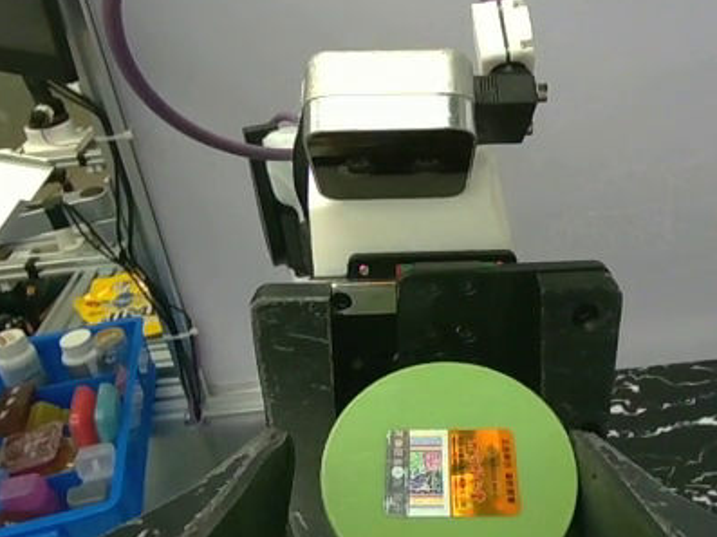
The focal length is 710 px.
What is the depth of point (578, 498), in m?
0.131
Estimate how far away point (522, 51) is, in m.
0.183
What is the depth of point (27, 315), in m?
1.150
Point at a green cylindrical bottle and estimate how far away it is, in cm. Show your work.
Location: (448, 463)
Edge pixels: (333, 530), (566, 530)
Span in pixels = 566 − 333 = 233 px
Physical span ≈ 4.2 cm
Distance = focal length × physical span / span in pixels = 710 × 4.2 / 233 = 12.8 cm
